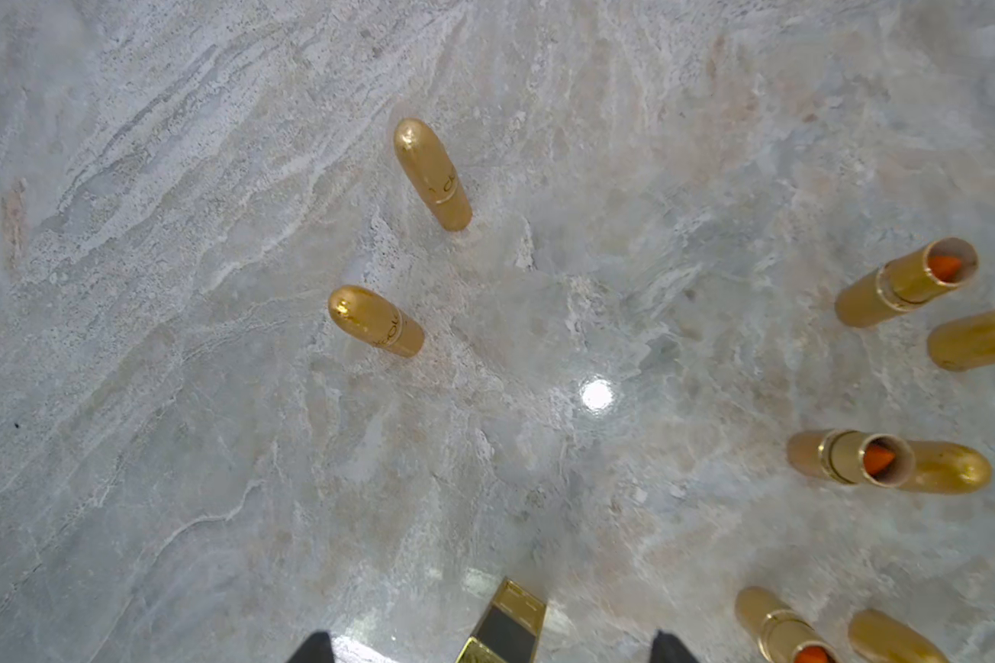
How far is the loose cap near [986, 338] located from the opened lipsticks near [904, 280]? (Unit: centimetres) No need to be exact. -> About 4 centimeters.
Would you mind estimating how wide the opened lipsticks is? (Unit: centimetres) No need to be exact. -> About 2 centimeters.
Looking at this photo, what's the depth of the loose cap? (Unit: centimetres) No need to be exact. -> About 19 centimeters.
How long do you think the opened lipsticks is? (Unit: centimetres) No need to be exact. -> About 6 centimeters.
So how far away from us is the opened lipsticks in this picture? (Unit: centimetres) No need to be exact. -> About 18 centimeters.
